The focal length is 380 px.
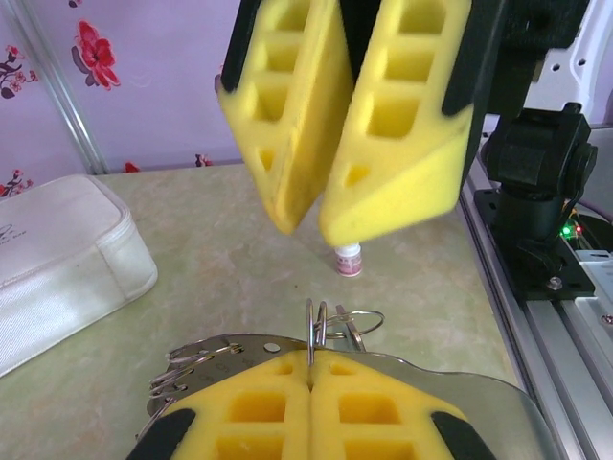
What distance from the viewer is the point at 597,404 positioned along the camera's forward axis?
0.28 m

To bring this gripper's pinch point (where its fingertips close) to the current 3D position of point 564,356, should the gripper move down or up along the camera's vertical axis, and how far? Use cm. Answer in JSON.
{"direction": "down", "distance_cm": 7.5}

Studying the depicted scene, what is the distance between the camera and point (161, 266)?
0.49 metres

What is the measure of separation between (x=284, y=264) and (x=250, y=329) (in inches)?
3.99

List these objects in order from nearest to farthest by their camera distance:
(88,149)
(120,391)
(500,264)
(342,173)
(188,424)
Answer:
(188,424)
(342,173)
(120,391)
(500,264)
(88,149)

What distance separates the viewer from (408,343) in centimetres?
33.9

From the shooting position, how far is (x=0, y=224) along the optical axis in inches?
17.77

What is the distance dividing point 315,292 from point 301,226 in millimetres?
131

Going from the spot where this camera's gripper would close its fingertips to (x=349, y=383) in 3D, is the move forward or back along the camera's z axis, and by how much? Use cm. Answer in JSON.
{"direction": "back", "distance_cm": 2.2}

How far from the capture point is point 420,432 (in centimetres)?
5.8

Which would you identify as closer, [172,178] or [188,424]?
[188,424]

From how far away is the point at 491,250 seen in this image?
0.42 m

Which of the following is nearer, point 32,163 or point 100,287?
point 100,287

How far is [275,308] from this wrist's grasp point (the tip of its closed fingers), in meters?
0.31

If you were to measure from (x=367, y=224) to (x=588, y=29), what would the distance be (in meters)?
0.35

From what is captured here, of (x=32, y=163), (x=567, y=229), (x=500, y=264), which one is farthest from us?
(x=32, y=163)

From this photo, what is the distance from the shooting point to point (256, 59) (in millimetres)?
96

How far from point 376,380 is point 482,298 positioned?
1.106 feet

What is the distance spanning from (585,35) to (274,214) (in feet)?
1.17

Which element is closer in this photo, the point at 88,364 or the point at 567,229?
the point at 88,364

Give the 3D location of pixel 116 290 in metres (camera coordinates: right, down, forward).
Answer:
(-0.214, 0.069, 0.421)

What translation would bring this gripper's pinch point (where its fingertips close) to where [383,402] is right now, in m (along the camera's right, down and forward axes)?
(0.013, 0.003, -0.025)

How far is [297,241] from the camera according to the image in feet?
1.61

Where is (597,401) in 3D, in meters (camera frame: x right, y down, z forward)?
(0.216, 0.127, 0.277)

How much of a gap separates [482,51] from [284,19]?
2.01 inches

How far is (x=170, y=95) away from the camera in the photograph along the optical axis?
2.391 feet

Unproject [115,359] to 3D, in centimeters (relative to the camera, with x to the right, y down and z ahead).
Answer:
(-19.1, 13.0, 37.3)
